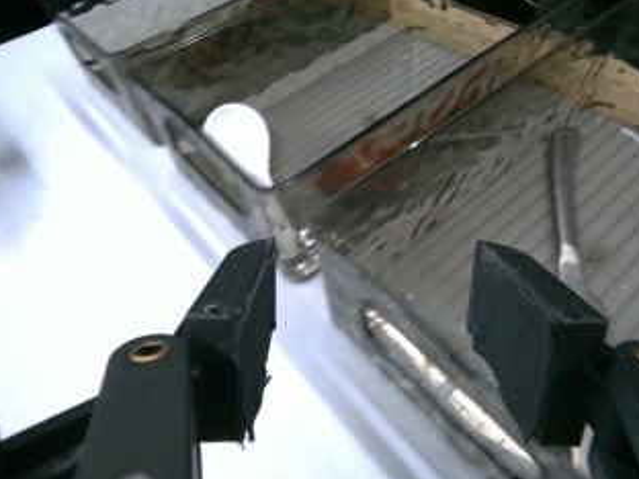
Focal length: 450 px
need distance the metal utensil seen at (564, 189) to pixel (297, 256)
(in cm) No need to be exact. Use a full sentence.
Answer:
The actual distance between the metal utensil seen at (564, 189) and pixel (297, 256) is close to 16 centimetres.
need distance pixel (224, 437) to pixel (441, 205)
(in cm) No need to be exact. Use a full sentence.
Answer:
The actual distance between pixel (224, 437) and pixel (441, 205) is close to 20 centimetres.
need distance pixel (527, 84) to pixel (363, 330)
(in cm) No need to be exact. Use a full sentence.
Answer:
The actual distance between pixel (527, 84) and pixel (363, 330) is close to 16 centimetres.
